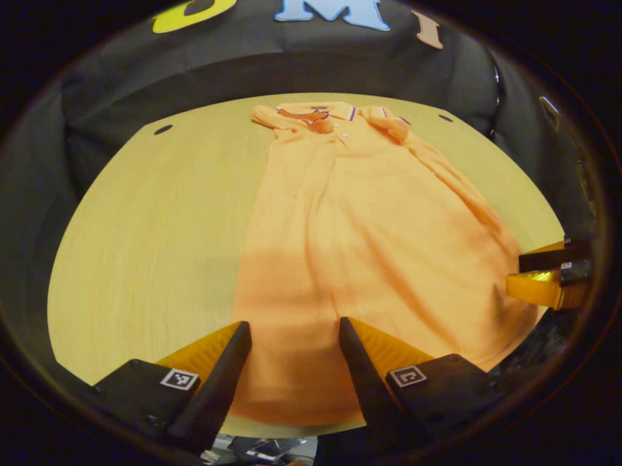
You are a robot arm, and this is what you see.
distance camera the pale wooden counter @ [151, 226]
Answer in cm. From the lens, the pale wooden counter @ [151, 226] is about 20.4 centimeters away.
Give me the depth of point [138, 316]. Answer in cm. The depth of point [138, 316] is 13.6 centimeters.
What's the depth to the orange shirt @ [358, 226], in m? The orange shirt @ [358, 226] lies at roughly 0.206 meters from the camera.
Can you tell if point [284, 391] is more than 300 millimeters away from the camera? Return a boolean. false
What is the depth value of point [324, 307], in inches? In this image, the depth of point [324, 307] is roughly 6.2 inches.
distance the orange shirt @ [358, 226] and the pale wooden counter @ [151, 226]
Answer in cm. A string stretched from the orange shirt @ [358, 226] to the pale wooden counter @ [151, 226] would measure 24.7 centimeters.
